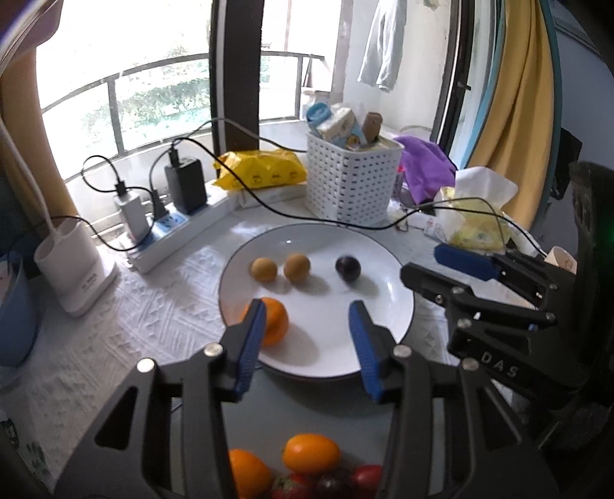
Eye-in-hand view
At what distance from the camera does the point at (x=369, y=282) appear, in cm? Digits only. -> 23.6
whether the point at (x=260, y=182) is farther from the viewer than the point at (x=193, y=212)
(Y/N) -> Y.
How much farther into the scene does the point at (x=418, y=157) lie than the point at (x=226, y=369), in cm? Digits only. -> 30.0
